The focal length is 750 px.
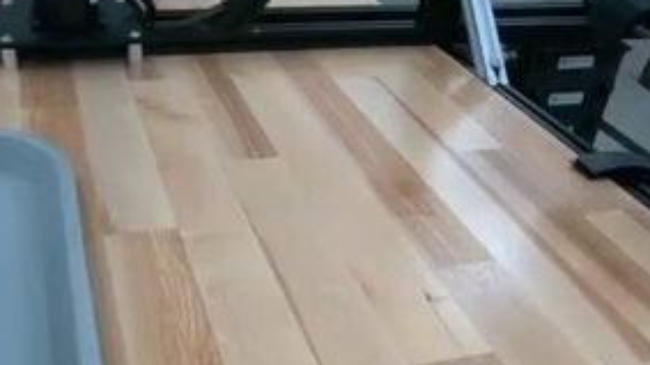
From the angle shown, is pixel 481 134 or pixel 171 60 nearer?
pixel 481 134

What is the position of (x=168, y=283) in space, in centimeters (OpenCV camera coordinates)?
(-8.6, 5.6, 40.2)

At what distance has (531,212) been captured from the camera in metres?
0.506

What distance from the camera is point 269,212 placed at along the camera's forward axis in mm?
477

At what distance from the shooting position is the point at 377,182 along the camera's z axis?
524 millimetres

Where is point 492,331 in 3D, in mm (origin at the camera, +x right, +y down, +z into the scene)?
(89, 80, 391)

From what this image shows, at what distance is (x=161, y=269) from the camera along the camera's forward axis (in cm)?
41.3

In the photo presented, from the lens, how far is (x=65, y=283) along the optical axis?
1.199ft

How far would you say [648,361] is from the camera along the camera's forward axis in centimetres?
37.9

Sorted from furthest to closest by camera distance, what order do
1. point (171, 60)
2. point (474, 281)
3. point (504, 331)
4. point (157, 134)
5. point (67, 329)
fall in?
point (171, 60)
point (157, 134)
point (474, 281)
point (504, 331)
point (67, 329)

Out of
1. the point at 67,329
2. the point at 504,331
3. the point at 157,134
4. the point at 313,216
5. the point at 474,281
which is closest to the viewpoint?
the point at 67,329

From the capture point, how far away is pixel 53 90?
61.7 cm

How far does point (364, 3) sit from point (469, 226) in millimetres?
423

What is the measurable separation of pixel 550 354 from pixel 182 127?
327 mm

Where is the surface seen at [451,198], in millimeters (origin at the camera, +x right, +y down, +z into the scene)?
(86, 12, 513)

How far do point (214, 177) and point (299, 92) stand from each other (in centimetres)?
17.2

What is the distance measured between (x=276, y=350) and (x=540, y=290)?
163 mm

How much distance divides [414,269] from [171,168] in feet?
0.621

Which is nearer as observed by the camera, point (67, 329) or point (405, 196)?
point (67, 329)

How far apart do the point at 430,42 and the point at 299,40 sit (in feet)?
0.463

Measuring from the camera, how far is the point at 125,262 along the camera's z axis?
0.414m

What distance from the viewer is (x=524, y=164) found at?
570 millimetres

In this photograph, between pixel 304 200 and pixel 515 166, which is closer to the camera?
pixel 304 200
